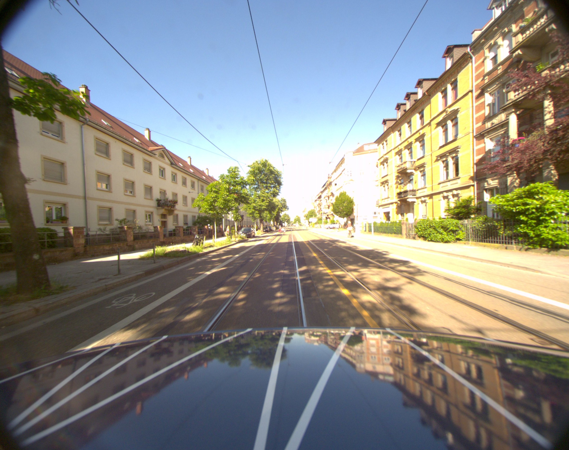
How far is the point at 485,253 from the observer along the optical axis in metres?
8.91

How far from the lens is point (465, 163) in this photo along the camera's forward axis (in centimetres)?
1759

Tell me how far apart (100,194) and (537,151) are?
2744 centimetres

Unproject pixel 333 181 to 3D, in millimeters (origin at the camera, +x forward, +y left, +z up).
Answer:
(71852, -17125, 16338)

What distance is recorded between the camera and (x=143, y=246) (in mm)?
13888

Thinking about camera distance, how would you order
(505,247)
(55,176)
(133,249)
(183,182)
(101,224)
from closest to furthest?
(505,247) < (133,249) < (55,176) < (101,224) < (183,182)

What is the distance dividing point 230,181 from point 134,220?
1069cm

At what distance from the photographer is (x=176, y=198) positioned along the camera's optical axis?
94.7 ft

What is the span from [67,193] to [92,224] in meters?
2.88

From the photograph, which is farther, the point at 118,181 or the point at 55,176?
the point at 118,181

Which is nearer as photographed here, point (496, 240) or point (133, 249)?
point (496, 240)

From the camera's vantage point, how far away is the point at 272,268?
775 centimetres

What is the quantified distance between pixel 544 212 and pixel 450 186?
14052 mm

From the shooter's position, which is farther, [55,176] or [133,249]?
[55,176]

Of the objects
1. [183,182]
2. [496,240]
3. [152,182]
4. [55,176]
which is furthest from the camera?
[183,182]

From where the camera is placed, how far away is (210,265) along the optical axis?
9.13m

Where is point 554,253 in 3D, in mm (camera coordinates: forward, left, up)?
(7345, -9899, -967)

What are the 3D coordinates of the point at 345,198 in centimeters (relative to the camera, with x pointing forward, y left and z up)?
(4736, -1420, 670)

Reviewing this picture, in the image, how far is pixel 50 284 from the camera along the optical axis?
5.10 meters

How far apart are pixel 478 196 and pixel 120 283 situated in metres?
24.1

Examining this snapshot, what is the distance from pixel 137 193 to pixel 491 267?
27.6 metres

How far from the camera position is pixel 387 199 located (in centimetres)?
3220

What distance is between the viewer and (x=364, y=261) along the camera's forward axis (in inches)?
335
